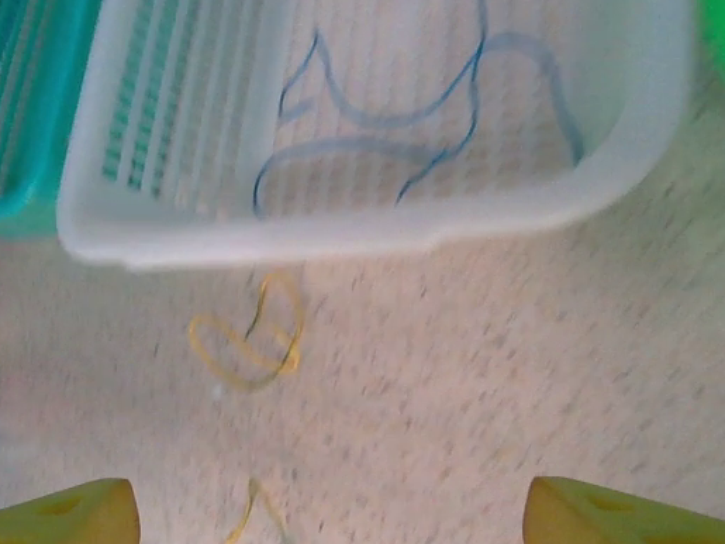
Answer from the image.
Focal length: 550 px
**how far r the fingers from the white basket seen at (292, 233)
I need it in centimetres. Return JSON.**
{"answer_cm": 11.2}

